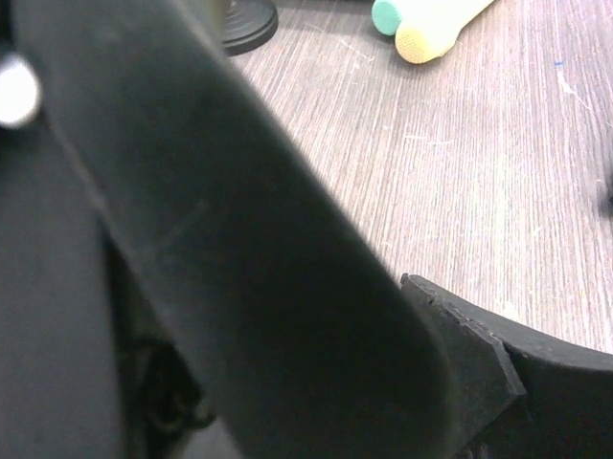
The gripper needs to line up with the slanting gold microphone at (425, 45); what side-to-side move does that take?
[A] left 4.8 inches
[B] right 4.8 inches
B

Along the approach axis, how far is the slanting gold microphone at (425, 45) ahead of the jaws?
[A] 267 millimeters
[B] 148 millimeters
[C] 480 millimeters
A

